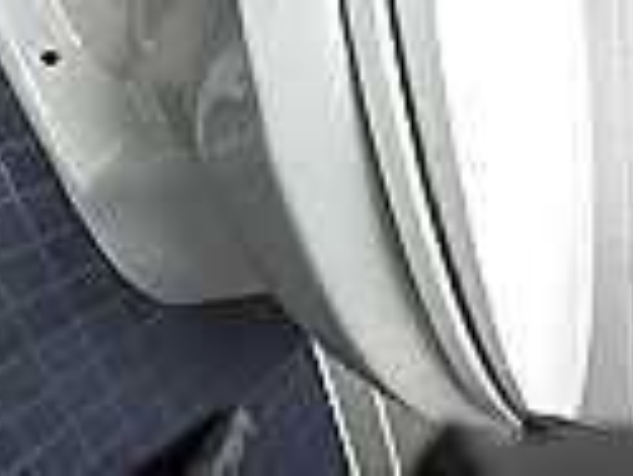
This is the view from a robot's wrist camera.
Is pixel (113, 422) farther from the camera than pixel (448, 164), or is it the other way around? pixel (113, 422)
Is pixel (32, 397) farther from the camera than pixel (488, 407), or is it the other way around? pixel (32, 397)
Is pixel (392, 78) farther from the camera than pixel (600, 37), or is it the other way around? pixel (600, 37)
Give me the range from the camera to pixel (129, 93). Measure in m. Leave out the unit. 0.542
What's the distance between pixel (32, 397) and pixel (448, 164)? Measure in m. Leave out the unit. 0.507
